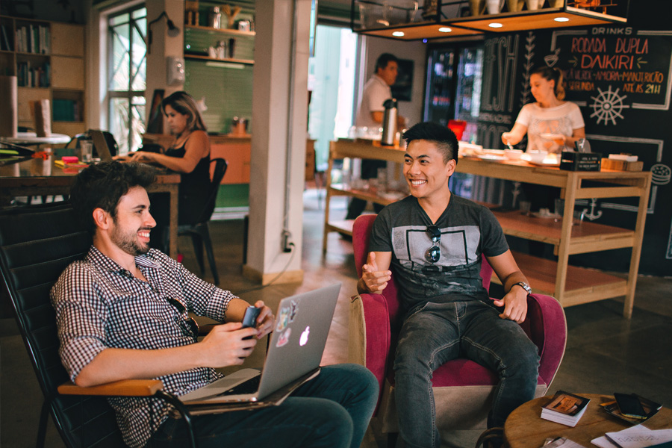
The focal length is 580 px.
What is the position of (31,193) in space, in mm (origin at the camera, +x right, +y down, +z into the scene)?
(-1785, -182, 3406)

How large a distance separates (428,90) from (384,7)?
421cm

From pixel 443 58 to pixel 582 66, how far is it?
3.41 metres

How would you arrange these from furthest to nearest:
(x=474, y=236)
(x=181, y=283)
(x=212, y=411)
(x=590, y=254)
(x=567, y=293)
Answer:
(x=590, y=254) → (x=567, y=293) → (x=474, y=236) → (x=181, y=283) → (x=212, y=411)

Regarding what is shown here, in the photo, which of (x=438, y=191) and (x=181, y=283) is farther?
(x=438, y=191)

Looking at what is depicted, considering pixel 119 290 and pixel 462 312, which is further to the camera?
pixel 462 312

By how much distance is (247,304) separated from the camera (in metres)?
1.92

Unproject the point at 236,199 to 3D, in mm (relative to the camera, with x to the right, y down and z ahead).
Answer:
(-1235, -301, 7191)

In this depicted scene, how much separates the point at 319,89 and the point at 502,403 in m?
7.61

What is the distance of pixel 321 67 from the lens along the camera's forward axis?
29.5ft

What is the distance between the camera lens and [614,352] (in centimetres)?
338

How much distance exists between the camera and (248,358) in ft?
9.94

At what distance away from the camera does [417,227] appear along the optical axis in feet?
7.73

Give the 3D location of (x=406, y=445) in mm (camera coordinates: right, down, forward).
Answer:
(234, 733, 1923)

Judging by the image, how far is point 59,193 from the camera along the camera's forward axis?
351 centimetres

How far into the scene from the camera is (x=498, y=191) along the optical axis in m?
6.52

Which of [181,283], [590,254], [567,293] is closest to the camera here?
[181,283]

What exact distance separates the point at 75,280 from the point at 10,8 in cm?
781

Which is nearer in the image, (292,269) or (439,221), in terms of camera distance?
(439,221)

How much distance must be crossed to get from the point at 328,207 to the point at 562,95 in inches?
88.0

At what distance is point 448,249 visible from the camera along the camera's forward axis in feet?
7.63

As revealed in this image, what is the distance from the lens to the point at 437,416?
206 cm

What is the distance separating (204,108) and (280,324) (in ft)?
17.5
